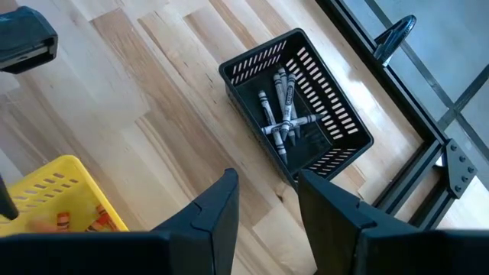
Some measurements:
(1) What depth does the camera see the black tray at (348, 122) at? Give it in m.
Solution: 0.286
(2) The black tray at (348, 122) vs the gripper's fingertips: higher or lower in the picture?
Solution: higher
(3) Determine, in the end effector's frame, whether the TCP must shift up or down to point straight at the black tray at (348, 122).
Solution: down
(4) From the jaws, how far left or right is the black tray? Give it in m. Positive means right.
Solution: +0.103
